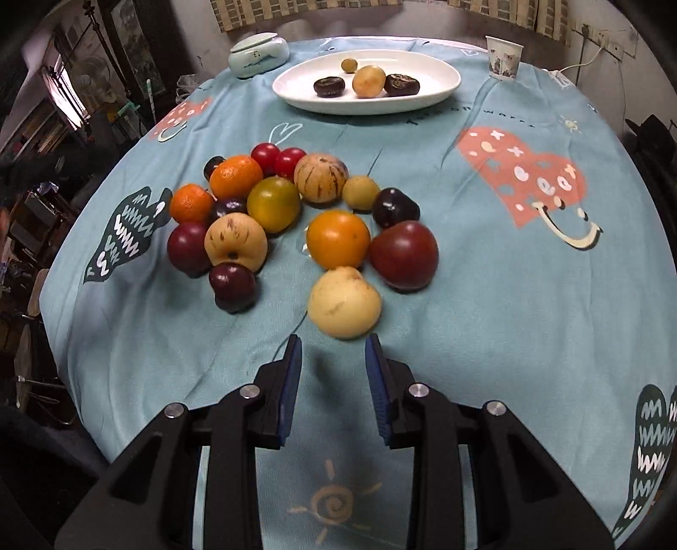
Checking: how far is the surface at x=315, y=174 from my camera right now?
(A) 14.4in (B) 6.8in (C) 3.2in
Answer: (B)
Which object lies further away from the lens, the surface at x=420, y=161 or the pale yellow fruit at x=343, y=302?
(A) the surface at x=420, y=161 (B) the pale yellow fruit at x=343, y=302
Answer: (A)
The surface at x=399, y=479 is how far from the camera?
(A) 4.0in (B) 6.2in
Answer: (A)
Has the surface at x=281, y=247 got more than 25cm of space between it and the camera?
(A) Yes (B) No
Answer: (B)
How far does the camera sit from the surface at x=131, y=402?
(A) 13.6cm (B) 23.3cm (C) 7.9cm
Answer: (A)
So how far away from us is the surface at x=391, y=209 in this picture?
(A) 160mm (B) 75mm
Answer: (A)
